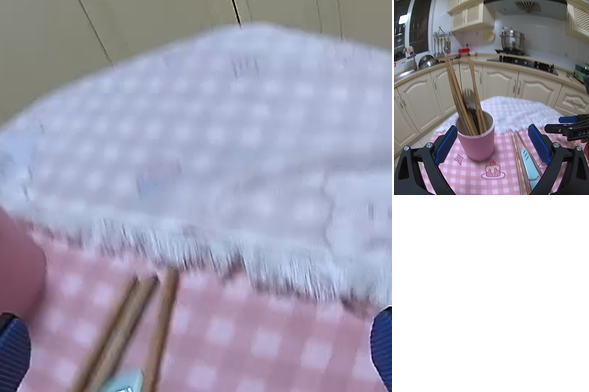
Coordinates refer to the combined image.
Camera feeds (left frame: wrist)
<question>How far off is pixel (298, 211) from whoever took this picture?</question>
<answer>23.6 cm</answer>
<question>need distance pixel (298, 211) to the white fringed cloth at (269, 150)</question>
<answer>4.9 cm</answer>
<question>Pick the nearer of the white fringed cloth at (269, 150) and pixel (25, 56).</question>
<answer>the white fringed cloth at (269, 150)</answer>
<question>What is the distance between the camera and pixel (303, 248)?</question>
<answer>21.9 cm</answer>
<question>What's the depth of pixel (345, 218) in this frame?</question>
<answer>22.4 cm</answer>
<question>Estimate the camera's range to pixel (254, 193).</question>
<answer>25.2 cm</answer>
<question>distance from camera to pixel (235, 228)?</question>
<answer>23.9 cm</answer>
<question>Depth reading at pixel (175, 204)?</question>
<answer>26.3 cm</answer>
